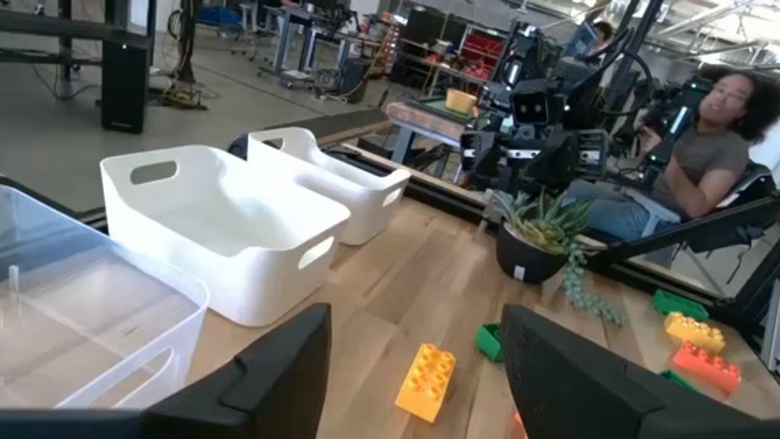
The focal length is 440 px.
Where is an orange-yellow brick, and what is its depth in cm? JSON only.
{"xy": [427, 381], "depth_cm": 33.4}
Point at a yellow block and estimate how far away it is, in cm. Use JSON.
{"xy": [690, 331], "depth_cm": 57.4}
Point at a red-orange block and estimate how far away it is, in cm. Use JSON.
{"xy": [702, 363], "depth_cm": 50.2}
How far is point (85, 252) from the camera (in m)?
0.31
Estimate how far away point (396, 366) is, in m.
0.37
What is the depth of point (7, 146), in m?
2.61
